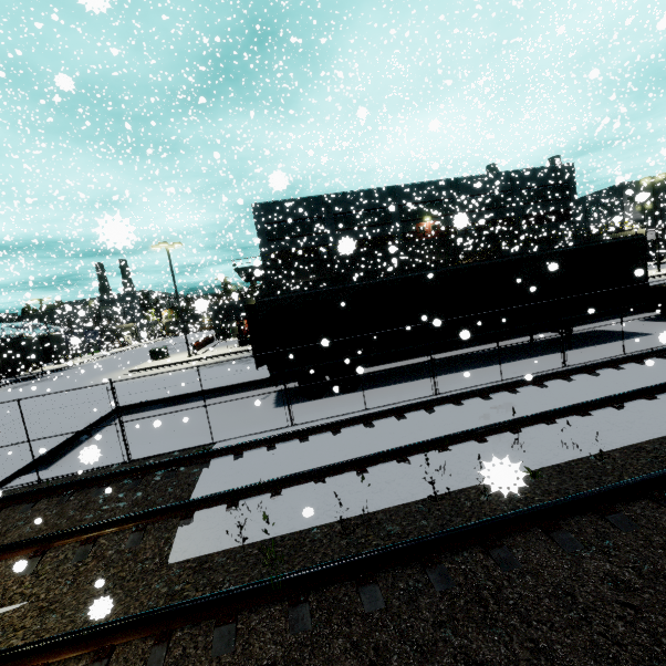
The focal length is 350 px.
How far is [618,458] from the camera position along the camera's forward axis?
18.2ft

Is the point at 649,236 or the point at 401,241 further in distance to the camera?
the point at 649,236

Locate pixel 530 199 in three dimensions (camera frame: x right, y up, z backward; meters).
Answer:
(25.02, 16.98, -45.71)

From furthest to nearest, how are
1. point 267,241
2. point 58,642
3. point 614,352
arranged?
1. point 267,241
2. point 614,352
3. point 58,642

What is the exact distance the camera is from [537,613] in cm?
322

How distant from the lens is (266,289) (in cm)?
3996

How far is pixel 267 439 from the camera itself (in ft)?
26.3

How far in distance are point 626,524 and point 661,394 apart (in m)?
4.91

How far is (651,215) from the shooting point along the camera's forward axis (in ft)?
221

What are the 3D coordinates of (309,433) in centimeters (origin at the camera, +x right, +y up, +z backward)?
(-57, -232, -820)

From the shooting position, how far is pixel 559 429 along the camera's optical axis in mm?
6623

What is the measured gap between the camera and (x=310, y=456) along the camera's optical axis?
7189 mm

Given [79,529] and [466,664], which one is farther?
[79,529]

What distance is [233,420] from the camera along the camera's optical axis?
12.0m

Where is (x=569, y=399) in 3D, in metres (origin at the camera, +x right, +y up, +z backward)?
(5.26, -1.49, -8.01)

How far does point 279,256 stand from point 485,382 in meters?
33.6

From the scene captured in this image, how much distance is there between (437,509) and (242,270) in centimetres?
3520

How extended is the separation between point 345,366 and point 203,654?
1001 cm

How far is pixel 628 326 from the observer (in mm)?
16633

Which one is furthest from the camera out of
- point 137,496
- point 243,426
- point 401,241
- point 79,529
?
point 401,241

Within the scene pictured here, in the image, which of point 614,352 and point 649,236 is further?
point 649,236

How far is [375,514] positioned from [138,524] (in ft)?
12.3

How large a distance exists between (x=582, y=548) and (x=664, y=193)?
90.9 metres
